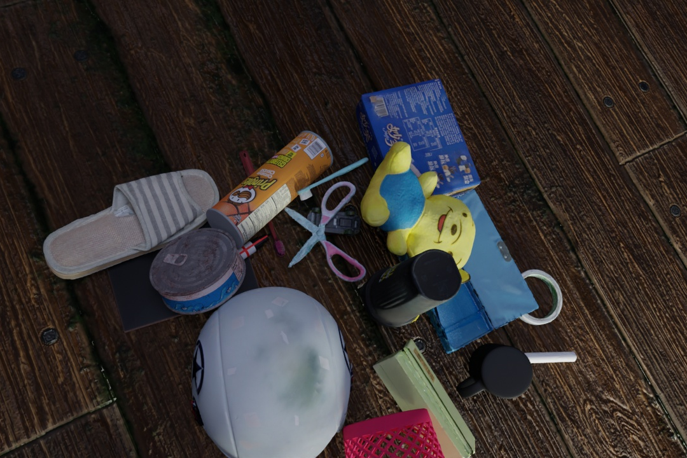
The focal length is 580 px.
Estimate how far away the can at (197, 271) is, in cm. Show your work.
Opposite edges: (162, 299), (238, 248)
Real size across the line of sight ≈ 13.2 cm
Apparent size = √((238 − 162)² + (299 − 248)²) = 92 px
Depth = focal length × real size / apparent size = 580 × 13.2 / 92 = 83.2 cm
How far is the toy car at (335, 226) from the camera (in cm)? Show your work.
Opposite edges: (307, 218), (360, 218)
Real size across the line of sight ≈ 8.8 cm
Apparent size = 360 − 307 = 53 px
Depth = focal length × real size / apparent size = 580 × 8.8 / 53 = 96.3 cm
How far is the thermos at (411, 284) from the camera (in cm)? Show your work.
Opposite edges: (366, 308), (459, 269)
Real size across the line of sight ≈ 14.7 cm
Apparent size = √((459 − 366)² + (308 − 269)²) = 101 px
Depth = focal length × real size / apparent size = 580 × 14.7 / 101 = 84.4 cm
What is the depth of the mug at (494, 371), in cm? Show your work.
Opposite edges: (458, 384), (530, 383)
Real size across the line of sight ≈ 11.3 cm
Apparent size = √((530 − 458)² + (384 − 383)²) = 72 px
Depth = focal length × real size / apparent size = 580 × 11.3 / 72 = 91.0 cm
